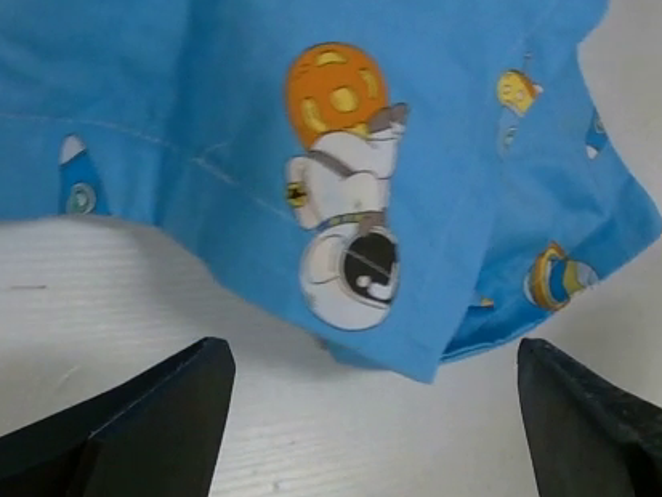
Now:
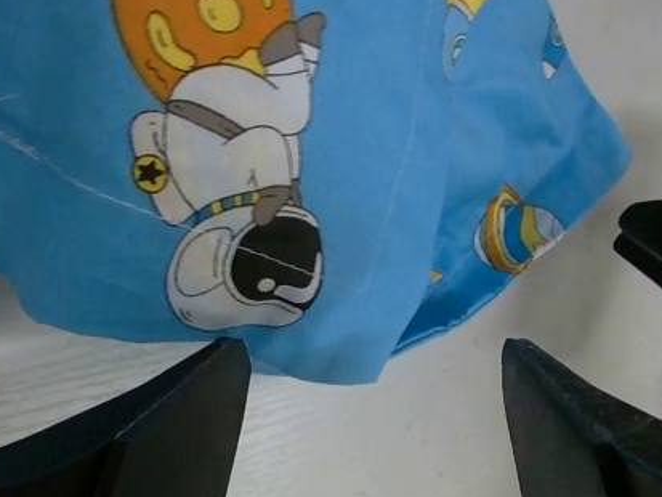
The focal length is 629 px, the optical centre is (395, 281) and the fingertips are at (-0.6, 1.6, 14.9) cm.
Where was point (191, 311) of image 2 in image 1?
[314, 296]
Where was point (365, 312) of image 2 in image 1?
[424, 312]
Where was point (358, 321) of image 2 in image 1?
[418, 318]
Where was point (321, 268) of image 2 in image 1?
[397, 274]
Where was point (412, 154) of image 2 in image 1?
[465, 206]
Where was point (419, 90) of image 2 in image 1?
[473, 161]
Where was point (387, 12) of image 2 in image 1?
[448, 105]
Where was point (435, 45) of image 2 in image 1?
[489, 134]
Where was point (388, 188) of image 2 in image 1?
[444, 226]
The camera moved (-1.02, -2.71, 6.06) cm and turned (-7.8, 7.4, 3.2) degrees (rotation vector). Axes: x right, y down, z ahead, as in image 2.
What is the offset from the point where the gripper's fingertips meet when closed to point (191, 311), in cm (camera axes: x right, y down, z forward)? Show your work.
Same point in image 1: (314, 296)
Lens distortion: small
Corrected for the turn = (314, 296) rotated by (7.8, -7.4, -3.2) degrees = (227, 216)
Parallax in y = 216 - 311 = -95 px
Pixels from centre = 216 - 281 = -65 px
Depth = (focal length * move down - pixels from centre * move ahead) / parallax = (629 * (-2.71) - (-65) * 6.06) / (-95) = (-1704.59 - (-393.9)) / (-95) = -1310.69 / (-95) = 13.8 cm
Right of the camera = (x - centre x) * depth / focal length = (191 - 395) * 13.8 / 629 = -4.5 cm
Down from the camera = (y - centre y) * depth / focal length = (311 - 281) * 13.8 / 629 = 0.7 cm
From the fingertips = (right, down, depth) - fingertips = (-4.5, 0.7, 13.8) - (-0.6, 1.6, 14.9) = (-3.9, -0.9, -1.1) cm
Is that point where the fingertips would close? maybe
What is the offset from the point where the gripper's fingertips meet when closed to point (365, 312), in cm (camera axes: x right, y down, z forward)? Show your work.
Same point in image 1: (424, 312)
Lens distortion: small
Corrected for the turn = (424, 312) rotated by (7.8, -7.4, -3.2) degrees = (342, 227)
Parallax in y = 227 - 312 = -85 px
Pixels from centre = 227 - 281 = -54 px
Depth = (focal length * move down - pixels from centre * move ahead) / parallax = (629 * (-2.71) - (-54) * 6.06) / (-85) = (-1704.59 - (-327.24)) / (-85) = -1377.35 / (-85) = 16.2 cm
Right of the camera = (x - centre x) * depth / focal length = (365 - 395) * 16.2 / 629 = -0.8 cm
Down from the camera = (y - centre y) * depth / focal length = (312 - 281) * 16.2 / 629 = 0.8 cm
From the fingertips = (right, down, depth) - fingertips = (-0.8, 0.8, 16.2) - (-0.6, 1.6, 14.9) = (-0.2, -0.8, 1.3) cm
Is that point where the fingertips would close? maybe
